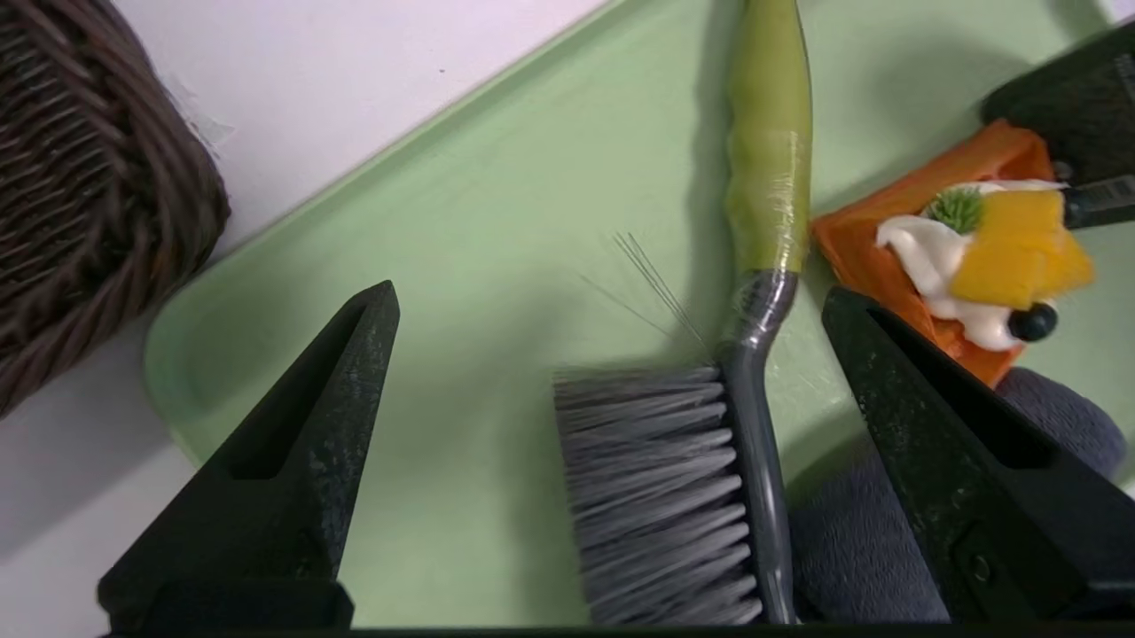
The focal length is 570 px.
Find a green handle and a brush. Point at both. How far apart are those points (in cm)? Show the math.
Green handle: pixel (770, 85), depth ≈ 20.1 cm
Brush: pixel (668, 441), depth ≈ 18.7 cm
Gap in the image plane ≈ 12.8 cm
Depth gap = 20.1 - 18.7 = 1.4 cm
Distance = √(gap in the image plane² + depth gap²) = √(12.8² + 1.4²) = 12.9 cm
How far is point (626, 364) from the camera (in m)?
0.22
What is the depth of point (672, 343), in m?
0.22
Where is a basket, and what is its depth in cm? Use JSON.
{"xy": [112, 189], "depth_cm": 11.6}
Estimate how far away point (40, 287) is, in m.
0.12
